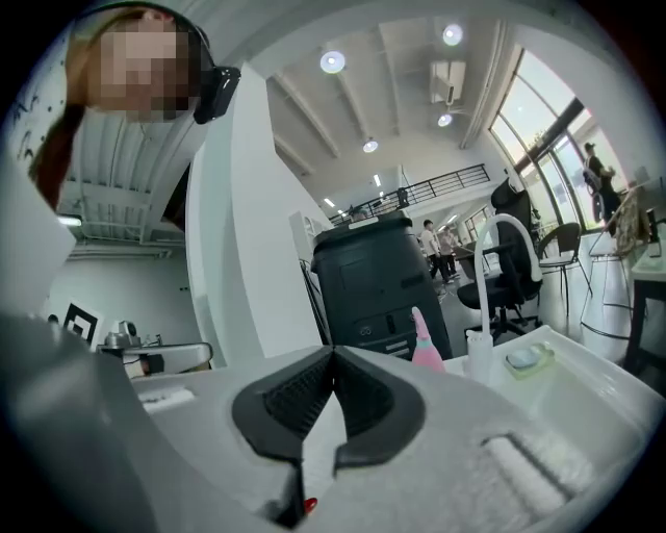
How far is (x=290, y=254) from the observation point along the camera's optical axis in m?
0.503

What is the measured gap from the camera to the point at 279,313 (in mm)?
385

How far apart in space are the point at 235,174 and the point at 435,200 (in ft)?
21.122

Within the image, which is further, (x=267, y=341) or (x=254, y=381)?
(x=267, y=341)

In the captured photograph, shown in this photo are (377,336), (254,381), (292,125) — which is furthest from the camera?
(292,125)

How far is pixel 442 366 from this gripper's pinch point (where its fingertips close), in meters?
0.328

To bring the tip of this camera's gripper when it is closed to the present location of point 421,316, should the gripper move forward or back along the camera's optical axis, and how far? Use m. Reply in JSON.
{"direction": "forward", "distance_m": 0.189}

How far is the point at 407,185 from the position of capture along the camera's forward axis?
565.7 cm

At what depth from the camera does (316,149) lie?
4.852m

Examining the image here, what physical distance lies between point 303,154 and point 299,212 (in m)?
4.379

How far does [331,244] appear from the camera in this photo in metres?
0.708

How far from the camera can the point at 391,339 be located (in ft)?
2.097

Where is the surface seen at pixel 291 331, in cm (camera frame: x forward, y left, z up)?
(40.4, 11.6, -18.0)

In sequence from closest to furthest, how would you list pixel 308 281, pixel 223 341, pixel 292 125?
1. pixel 223 341
2. pixel 308 281
3. pixel 292 125

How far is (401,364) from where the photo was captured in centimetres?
7.5

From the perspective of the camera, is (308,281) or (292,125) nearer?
(308,281)

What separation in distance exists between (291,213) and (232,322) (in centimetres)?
227.3

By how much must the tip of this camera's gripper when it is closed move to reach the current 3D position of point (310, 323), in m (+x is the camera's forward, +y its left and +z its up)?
(0.384, 0.070, -0.134)

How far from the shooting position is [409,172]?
535.6 centimetres

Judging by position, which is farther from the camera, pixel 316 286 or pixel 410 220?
pixel 316 286

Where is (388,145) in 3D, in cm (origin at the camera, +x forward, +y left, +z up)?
(476.3, -199.6, 443.6)

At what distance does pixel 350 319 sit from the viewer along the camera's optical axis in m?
0.678

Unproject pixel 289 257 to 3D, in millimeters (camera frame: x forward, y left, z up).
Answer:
(492, 143, 26)

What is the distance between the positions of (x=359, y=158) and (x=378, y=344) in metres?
6.465

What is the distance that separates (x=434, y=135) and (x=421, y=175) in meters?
1.612

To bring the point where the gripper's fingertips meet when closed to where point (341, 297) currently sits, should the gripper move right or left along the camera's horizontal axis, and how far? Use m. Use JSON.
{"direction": "right", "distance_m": 0.041}

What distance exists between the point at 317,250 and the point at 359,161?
619.4 cm
